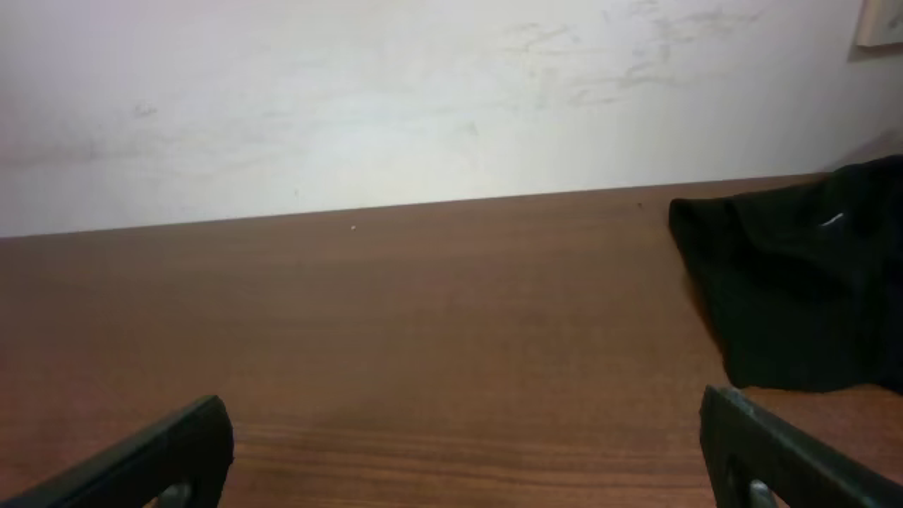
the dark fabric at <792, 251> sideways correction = right by 25.1 cm
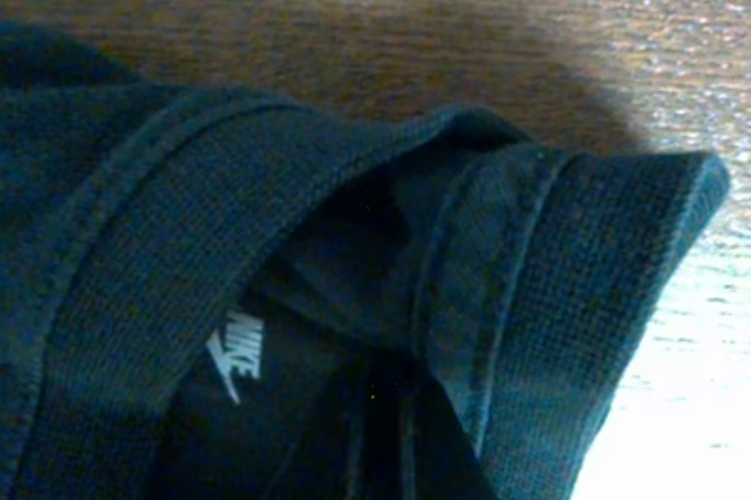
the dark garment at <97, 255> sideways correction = left by 3.5 cm
